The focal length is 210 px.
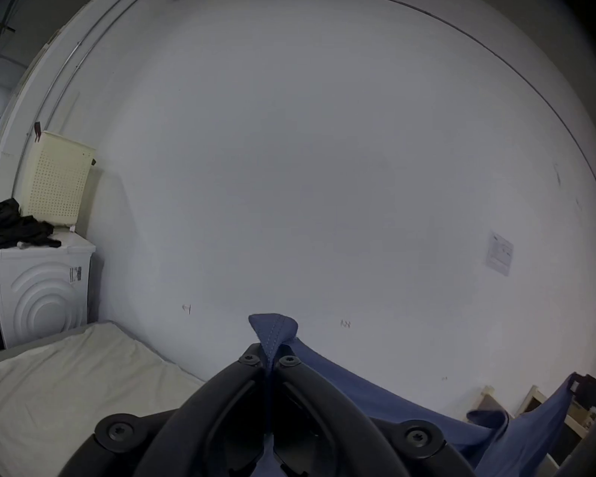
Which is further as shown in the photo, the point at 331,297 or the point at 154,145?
the point at 154,145

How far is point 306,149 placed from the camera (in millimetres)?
816

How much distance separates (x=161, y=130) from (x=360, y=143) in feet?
3.189

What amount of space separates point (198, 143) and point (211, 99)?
0.256 meters

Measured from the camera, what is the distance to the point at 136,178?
2.859ft

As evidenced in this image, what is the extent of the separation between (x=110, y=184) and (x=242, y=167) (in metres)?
0.848

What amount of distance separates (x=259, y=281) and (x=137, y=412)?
26.56 inches

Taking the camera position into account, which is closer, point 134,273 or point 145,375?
point 145,375

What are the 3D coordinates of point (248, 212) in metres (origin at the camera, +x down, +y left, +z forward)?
(-0.105, 0.194, 0.822)

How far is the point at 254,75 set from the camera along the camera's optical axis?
33.16 inches

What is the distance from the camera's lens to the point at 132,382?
19.54 inches

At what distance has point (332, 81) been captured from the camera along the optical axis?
2.679 feet

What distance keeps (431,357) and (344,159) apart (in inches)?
36.71

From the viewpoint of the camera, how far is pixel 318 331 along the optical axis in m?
0.784

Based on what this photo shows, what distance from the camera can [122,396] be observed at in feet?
1.360

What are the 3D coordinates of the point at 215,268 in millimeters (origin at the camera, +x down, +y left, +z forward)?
(122, 337, 822)

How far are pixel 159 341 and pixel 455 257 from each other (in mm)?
1424

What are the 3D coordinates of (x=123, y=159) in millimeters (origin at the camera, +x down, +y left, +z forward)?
(-475, 969, 886)

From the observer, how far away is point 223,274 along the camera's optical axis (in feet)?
2.685

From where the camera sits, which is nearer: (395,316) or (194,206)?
(395,316)

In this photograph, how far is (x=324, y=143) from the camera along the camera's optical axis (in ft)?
2.664
